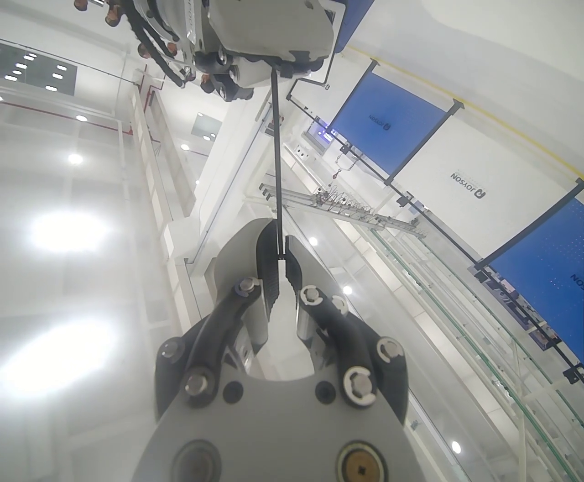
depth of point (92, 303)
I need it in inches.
165.1 in
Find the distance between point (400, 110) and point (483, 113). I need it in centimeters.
96.4 cm
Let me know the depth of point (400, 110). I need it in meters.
2.822 m
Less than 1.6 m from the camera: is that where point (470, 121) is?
nope
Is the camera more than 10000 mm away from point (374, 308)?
nope
